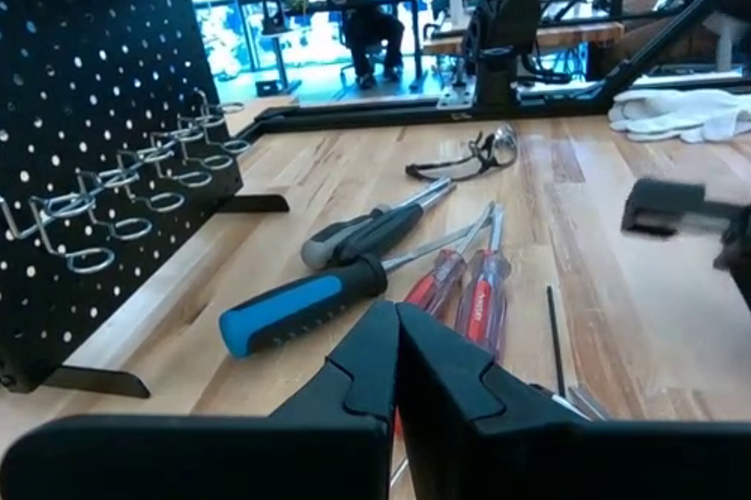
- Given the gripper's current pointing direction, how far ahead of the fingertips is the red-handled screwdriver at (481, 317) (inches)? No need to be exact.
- Around 8 in to go.
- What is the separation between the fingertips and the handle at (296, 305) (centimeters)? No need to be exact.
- Roughly 23 cm.
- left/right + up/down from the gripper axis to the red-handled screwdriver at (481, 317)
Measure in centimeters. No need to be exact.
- Move the gripper 8 cm right and 10 cm down.
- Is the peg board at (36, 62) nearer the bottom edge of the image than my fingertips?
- No.
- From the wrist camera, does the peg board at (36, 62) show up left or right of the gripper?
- From what I can see, left.
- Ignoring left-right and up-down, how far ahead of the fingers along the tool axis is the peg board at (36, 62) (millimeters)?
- Approximately 220 mm.
